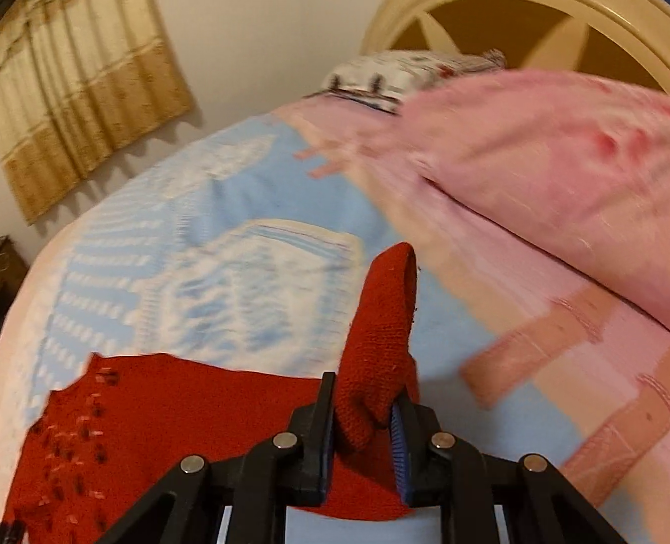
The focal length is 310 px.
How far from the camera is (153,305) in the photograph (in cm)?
39.8

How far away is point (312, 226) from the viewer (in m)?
0.43

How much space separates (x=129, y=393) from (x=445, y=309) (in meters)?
0.37

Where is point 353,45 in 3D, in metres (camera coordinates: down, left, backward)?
(-1.263, -0.072, -1.357)

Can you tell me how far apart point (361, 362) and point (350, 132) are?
0.68 meters

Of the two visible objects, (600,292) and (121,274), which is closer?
(600,292)

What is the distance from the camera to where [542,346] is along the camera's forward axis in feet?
0.71

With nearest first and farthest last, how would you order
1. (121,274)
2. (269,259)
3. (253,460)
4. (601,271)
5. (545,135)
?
(253,460), (601,271), (545,135), (269,259), (121,274)

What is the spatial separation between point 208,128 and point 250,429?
6.643 ft

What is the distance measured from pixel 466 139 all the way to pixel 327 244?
22.9 centimetres

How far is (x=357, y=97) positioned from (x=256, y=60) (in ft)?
3.99

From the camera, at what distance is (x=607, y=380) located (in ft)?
0.54

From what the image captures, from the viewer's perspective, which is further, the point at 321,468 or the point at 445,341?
the point at 445,341

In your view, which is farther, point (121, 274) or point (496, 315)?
point (121, 274)

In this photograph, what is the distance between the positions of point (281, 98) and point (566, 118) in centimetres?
192.9

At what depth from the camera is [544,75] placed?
0.29 m

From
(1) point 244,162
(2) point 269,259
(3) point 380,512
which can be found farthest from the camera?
(1) point 244,162

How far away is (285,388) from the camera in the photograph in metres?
0.26

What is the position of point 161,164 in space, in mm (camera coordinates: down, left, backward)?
(-435, 681, -1010)

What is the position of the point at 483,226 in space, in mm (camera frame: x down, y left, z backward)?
(-62, -188, -357)

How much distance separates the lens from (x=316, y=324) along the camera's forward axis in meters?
0.31

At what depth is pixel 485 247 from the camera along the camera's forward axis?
333 millimetres

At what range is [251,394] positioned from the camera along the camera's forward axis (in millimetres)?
262
